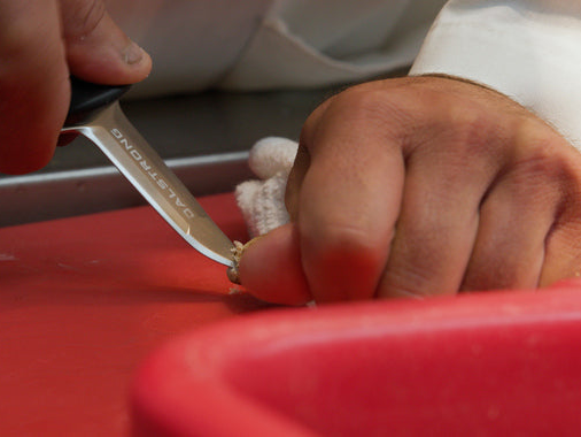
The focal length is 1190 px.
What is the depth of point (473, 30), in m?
0.348
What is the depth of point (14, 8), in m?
0.306
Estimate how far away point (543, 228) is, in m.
0.283
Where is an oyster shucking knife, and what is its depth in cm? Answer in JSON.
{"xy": [142, 167], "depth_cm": 33.6}
